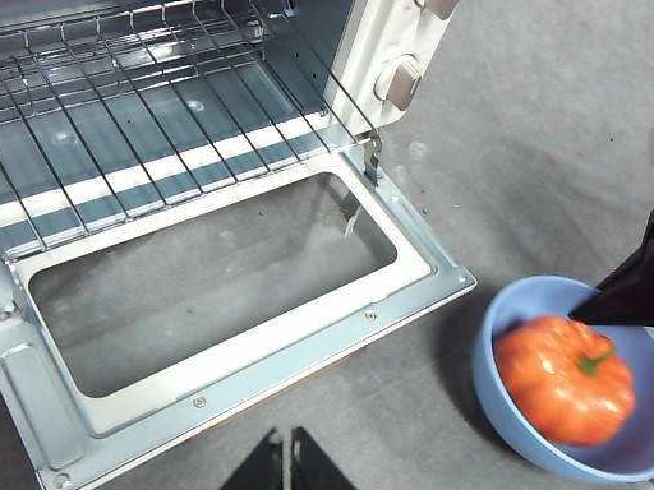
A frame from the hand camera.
From the wrist camera's view, which side of the pumpkin faces away from the gripper: left or right?
right
Suppose the cream steamer stays put and the pumpkin gets nudged away from it. Seen from the camera, does the pumpkin slide left or right?
right
If the cream steamer were slid right in the camera's view with the gripper held still, would the two get closer?
no
